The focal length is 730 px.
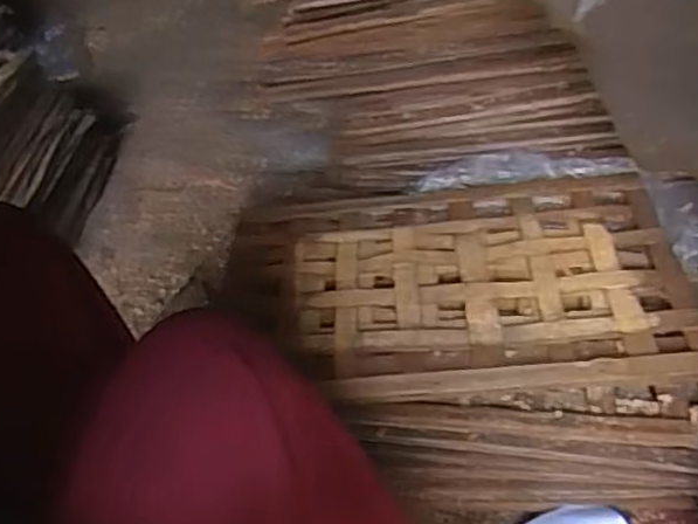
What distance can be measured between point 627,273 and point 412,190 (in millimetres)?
335

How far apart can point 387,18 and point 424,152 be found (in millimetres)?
204

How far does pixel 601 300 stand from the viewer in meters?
0.844

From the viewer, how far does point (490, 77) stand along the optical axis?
980mm

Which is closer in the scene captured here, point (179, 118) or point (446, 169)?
point (446, 169)

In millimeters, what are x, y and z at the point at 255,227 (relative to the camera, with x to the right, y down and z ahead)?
(-131, -48, 1017)

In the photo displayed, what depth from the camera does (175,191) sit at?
4.890ft

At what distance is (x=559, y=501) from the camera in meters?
0.858

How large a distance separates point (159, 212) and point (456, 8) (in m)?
0.759

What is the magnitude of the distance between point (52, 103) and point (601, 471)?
3.688 feet

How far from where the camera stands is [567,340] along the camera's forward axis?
31.50 inches

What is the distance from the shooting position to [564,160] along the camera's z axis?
3.401 feet

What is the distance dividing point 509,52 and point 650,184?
26.9cm

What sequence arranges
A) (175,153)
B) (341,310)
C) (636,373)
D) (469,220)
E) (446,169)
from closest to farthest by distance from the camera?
1. (636,373)
2. (341,310)
3. (469,220)
4. (446,169)
5. (175,153)

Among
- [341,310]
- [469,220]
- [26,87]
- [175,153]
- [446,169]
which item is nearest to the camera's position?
[341,310]

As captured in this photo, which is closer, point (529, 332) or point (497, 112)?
point (529, 332)

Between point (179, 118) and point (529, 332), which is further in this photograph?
point (179, 118)

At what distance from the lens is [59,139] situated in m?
1.331

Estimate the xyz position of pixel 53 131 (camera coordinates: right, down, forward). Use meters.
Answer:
(-0.543, -0.239, 1.323)

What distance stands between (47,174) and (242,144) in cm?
47.2

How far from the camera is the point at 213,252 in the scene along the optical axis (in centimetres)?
133.3

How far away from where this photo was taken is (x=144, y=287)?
1.260 meters

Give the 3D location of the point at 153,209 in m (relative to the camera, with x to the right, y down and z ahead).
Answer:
(-0.391, -0.104, 1.450)
